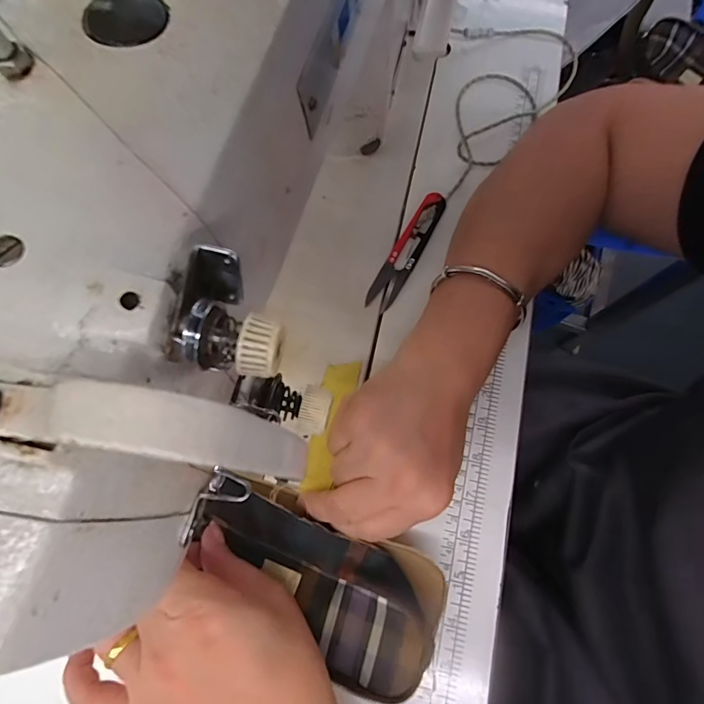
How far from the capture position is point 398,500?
0.761 ft

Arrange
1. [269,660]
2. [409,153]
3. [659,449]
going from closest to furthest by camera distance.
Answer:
[269,660] → [659,449] → [409,153]

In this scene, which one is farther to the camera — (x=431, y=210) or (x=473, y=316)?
(x=431, y=210)

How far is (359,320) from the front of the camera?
336mm

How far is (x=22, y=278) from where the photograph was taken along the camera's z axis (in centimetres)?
9.6

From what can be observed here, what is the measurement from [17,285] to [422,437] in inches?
7.52

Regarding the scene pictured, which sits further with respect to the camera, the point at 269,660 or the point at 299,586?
the point at 299,586

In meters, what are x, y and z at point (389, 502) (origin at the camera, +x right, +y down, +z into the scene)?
(0.020, 0.079, 0.234)

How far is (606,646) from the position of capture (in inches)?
13.20

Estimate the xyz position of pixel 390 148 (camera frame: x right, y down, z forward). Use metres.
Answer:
(0.033, -0.172, 0.377)

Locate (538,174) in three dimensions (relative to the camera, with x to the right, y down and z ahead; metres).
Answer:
(0.121, -0.115, 0.289)

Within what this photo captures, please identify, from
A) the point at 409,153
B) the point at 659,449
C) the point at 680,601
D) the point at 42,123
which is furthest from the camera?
the point at 409,153

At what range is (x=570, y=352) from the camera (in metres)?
1.07

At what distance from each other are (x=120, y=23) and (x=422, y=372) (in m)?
0.20

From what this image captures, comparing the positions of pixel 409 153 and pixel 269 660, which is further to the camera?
pixel 409 153

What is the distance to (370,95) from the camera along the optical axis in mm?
321

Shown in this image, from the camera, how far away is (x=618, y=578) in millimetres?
341

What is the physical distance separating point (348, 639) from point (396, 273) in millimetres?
244

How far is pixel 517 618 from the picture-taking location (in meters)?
0.34

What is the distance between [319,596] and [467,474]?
0.12 m

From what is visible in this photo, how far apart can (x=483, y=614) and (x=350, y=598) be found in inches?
3.54

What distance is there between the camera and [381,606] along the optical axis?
0.25 meters

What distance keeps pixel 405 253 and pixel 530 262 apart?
99 millimetres
